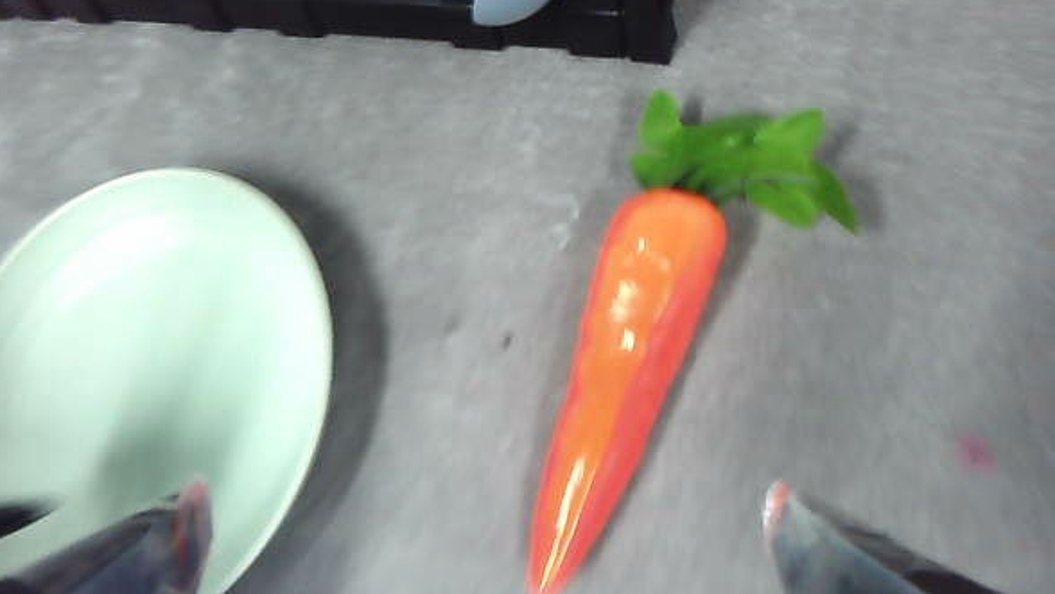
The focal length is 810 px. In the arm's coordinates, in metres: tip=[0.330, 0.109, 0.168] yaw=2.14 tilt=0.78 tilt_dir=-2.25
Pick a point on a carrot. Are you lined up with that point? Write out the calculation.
Carrot: at (628, 372)
Going straight down, the gripper lands at: (624, 582)
Gap right in the image ~ 0.009 m
Gap up in the image ~ 0.061 m
Image right, in the arm's axes = (cos(yaw), sin(yaw)) = (cos(2.14), sin(2.14)) = (-0.539, 0.842)
Image up, in the arm's axes = (-sin(yaw), cos(yaw)) = (-0.842, -0.539)
Move = gap right * image right + gap up * image up = 0.009 * (-0.539, 0.842) + 0.061 * (-0.842, -0.539) = (-0.056, -0.025) m
New position = tip + move = (0.330, 0.109) + (-0.056, -0.025) = (0.274, 0.084) m
Distance to move = sqrt((-0.056)**2 + (-0.025)**2) = 0.061 m
Lined up (within 0.02 m)? 0.061 >= 0.02, so no
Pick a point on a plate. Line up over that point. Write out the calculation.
Plate: at (124, 372)
Going straight down, the gripper lands at: (624, 582)
Gap right in the image ~ -0.216 m
Gap up in the image ~ 0.091 m
Image right, in the arm's axes = (cos(yaw), sin(yaw)) = (cos(2.14), sin(2.14)) = (-0.539, 0.842)
Image up, in the arm's axes = (-sin(yaw), cos(yaw)) = (-0.842, -0.539)
Move = gap right * image right + gap up * image up = -0.216 * (-0.539, 0.842) + 0.091 * (-0.842, -0.539) = (0.040, -0.231) m
New position = tip + move = (0.330, 0.109) + (0.040, -0.231) = (0.370, -0.122) m
Distance to move = sqrt(0.040**2 + (-0.231)**2) = 0.234 m
Lined up before moving (within 0.02 m)? 0.234 >= 0.02, so no
